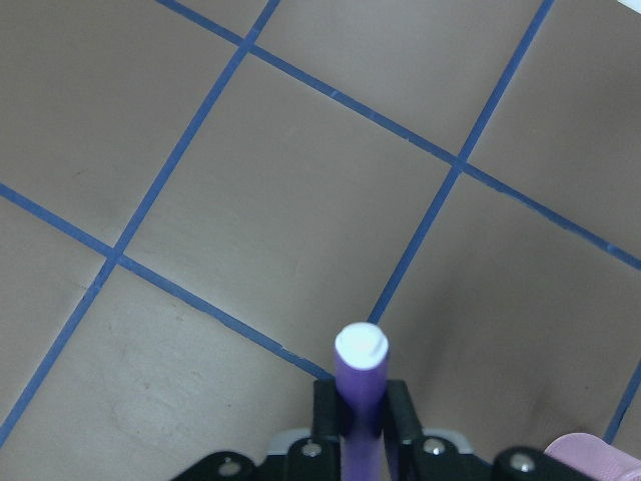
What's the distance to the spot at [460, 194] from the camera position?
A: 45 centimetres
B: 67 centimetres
A
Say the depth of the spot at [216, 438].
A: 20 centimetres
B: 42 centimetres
B
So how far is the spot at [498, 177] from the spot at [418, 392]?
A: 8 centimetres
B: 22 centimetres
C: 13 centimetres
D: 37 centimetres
B
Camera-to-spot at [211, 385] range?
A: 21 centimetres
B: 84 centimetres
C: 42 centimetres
C
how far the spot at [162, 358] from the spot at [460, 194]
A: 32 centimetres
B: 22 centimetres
A
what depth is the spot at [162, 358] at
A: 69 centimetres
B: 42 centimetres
B
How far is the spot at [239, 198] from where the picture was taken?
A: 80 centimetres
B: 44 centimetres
B
